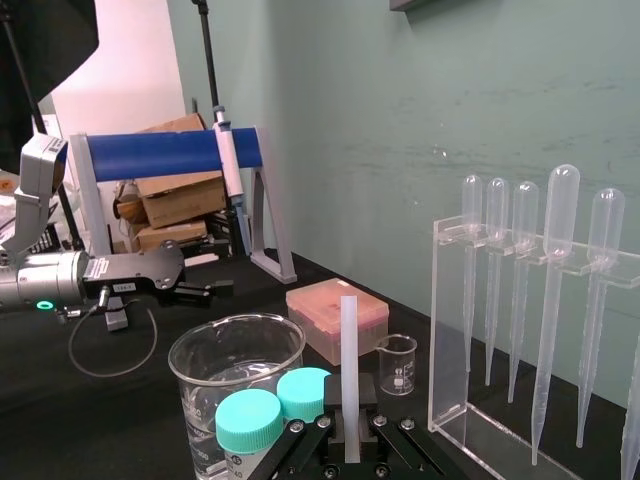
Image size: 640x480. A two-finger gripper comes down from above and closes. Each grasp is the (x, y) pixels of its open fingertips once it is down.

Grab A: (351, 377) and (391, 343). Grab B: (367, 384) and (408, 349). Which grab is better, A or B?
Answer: B

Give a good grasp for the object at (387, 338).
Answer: [[367, 368], [427, 370]]

